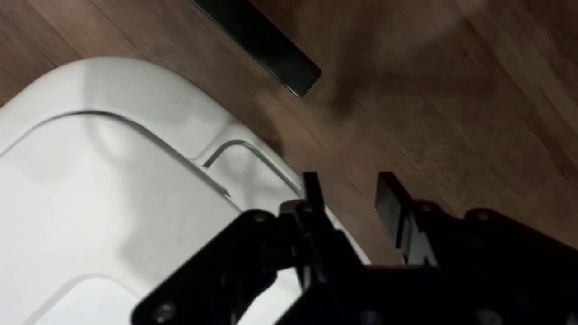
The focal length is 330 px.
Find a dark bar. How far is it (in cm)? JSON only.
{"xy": [271, 50], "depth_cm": 73.5}
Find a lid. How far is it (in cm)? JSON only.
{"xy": [81, 180], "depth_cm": 20.8}
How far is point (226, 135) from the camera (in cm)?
22.7
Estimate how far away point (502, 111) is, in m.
0.922
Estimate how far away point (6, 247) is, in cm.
20.7
